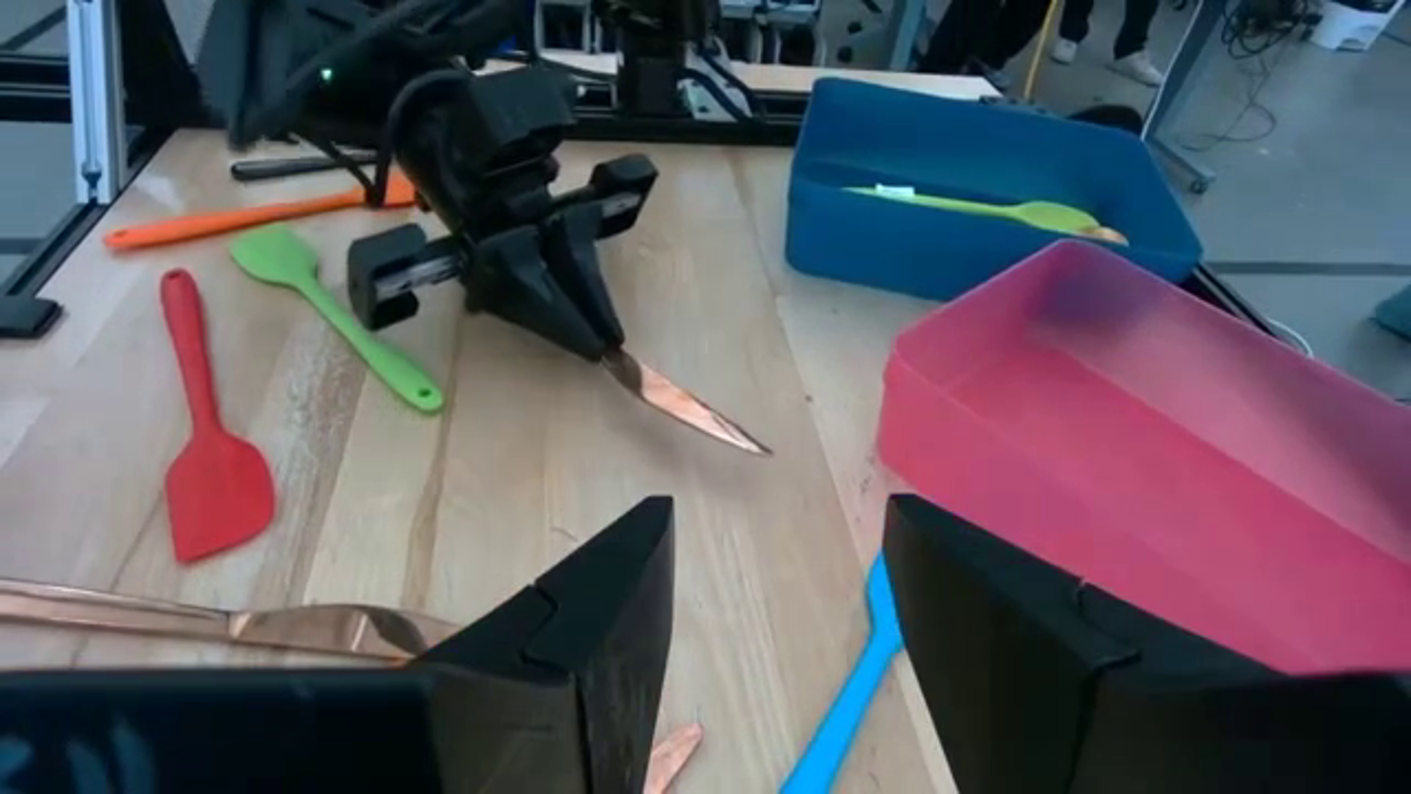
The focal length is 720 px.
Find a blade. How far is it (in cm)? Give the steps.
Position in the image: (644, 382)
Opposite edges: (604, 356), (752, 453)
Apparent span = sqrt((752 - 604)^2 + (453 - 356)^2) = 177 px
Real span: about 9.2 cm
Distance = focal length * real span / apparent span = 720 * 9.2 / 177 = 37.4 cm
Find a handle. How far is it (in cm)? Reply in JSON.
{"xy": [841, 735], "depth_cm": 26.4}
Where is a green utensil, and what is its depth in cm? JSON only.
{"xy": [272, 254], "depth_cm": 43.0}
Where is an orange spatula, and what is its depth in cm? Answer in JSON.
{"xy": [188, 228], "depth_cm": 43.4}
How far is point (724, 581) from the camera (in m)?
0.31
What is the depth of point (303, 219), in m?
0.47
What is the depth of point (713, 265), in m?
0.48
